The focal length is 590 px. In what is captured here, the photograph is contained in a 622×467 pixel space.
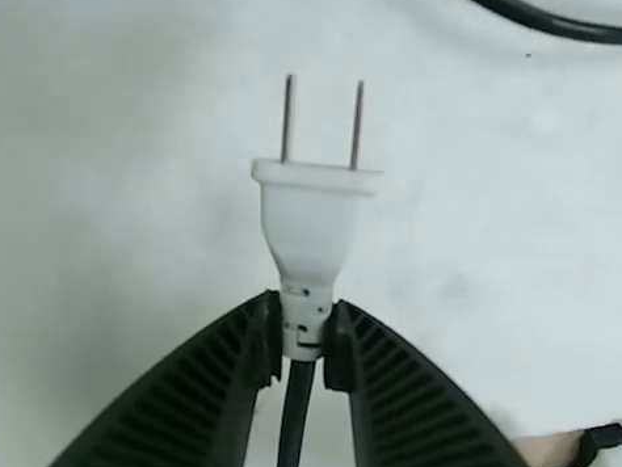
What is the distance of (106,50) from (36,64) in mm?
20

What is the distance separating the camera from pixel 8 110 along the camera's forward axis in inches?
6.54

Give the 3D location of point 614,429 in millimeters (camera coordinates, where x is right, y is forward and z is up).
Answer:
(124, 243, -80)

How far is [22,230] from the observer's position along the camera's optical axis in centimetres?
18.7

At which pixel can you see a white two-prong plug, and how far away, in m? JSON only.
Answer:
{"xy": [306, 209], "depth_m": 0.120}

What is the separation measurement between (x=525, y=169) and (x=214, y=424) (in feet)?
0.415

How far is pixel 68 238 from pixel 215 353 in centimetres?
9.9

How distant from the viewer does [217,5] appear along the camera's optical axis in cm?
15.2

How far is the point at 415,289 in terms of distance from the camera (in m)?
0.204

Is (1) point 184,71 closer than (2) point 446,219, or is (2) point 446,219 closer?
(1) point 184,71

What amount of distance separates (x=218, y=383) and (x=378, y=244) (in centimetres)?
10.0

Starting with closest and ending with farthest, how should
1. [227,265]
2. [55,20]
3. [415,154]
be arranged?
[55,20] → [415,154] → [227,265]

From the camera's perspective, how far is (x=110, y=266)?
196 millimetres

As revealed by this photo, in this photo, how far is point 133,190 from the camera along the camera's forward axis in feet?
0.592

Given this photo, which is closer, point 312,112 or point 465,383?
point 312,112

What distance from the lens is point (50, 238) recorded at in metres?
0.189

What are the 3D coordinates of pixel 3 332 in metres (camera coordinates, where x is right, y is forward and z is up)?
(-0.107, 0.209, -0.034)

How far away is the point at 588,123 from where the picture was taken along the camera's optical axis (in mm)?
171
